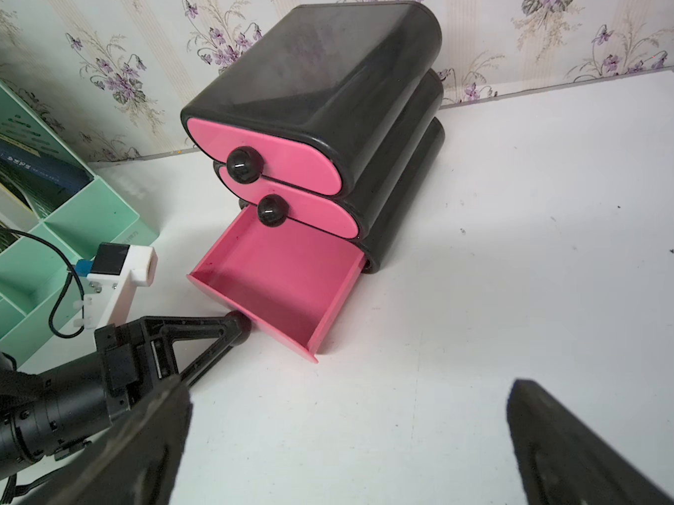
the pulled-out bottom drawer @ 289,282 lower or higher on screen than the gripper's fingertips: higher
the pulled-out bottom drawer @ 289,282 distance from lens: 0.379 m
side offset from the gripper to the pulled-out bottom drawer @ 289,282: 0.061 m to the left
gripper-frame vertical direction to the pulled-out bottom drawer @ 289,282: down
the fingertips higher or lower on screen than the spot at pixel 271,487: higher
